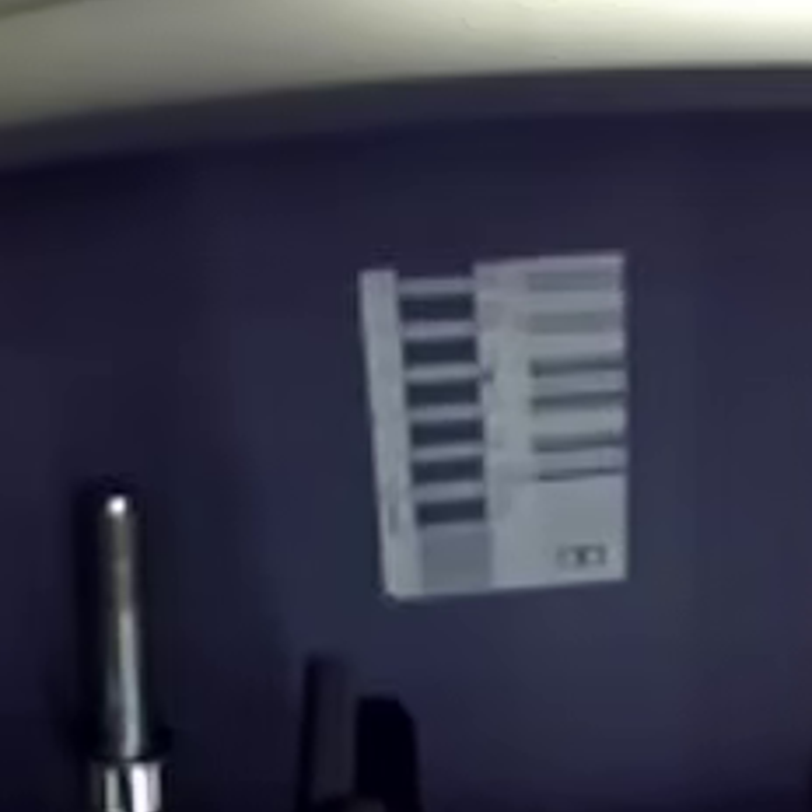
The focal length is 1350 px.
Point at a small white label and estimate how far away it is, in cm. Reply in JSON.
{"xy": [498, 358], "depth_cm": 18.2}
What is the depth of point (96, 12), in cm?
16.4
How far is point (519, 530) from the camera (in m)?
0.194
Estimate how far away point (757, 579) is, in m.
0.198
